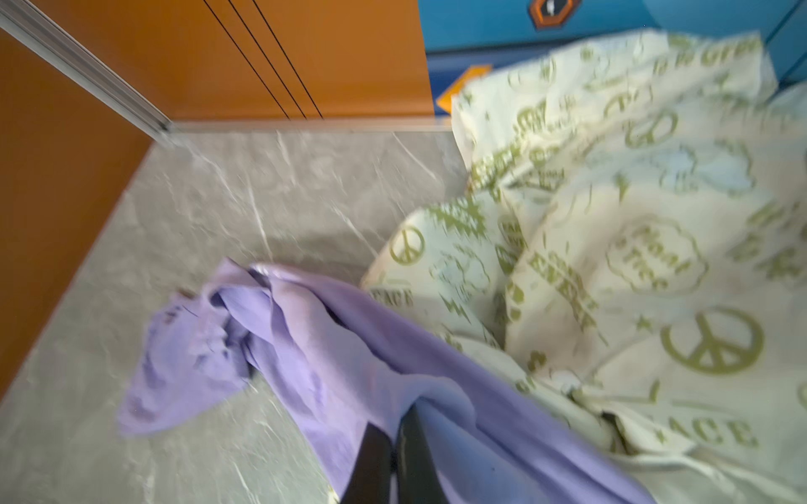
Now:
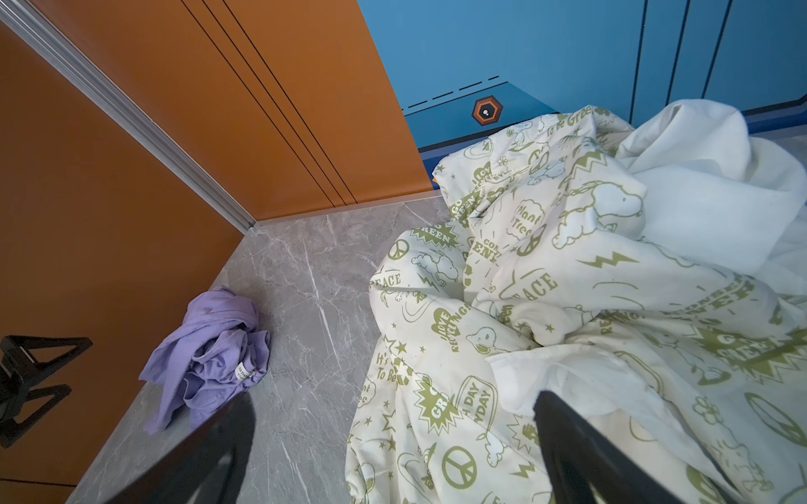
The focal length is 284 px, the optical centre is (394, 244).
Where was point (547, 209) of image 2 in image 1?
[713, 257]
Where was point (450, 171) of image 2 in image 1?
[483, 107]
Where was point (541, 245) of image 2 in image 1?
[762, 381]
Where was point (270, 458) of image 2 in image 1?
[221, 481]
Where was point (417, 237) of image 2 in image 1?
[434, 222]
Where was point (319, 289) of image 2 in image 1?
[273, 249]
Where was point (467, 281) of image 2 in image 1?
[514, 313]
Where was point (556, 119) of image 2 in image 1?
[666, 43]
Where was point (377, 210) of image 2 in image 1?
[353, 137]
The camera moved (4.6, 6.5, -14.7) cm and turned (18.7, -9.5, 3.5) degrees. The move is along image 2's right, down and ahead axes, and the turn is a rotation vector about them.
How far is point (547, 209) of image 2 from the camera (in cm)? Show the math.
Match in image 1: (713, 257)
Lens distortion: small
With the camera's turn undone = (713, 257) rotated by (-18.7, 9.5, -3.5) degrees = (880, 343)
Disparity in x = 880 − 547 = 333 px
Pixels from centre = 880 − 394 = 486 px
Depth = (focal length × move right − pixels from centre × move ahead) / disparity = (284 × 4.6 − 486 × (-14.7)) / 333 = (1306.4 − (-7144.2)) / 333 = 8450.6 / 333 = 25.4 cm
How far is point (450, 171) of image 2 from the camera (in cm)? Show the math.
Match in image 1: (483, 107)
Lens distortion: small, but non-square pixels can throw off triangulation
Depth ≈ 43.9 cm
